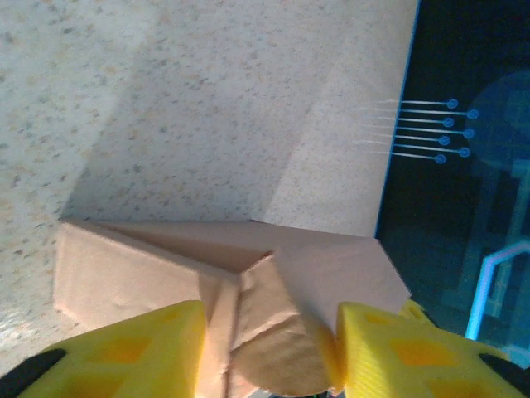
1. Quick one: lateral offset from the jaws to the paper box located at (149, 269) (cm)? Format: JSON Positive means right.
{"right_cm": -4.2}
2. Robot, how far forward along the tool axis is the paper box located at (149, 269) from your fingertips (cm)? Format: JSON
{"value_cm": 2.0}
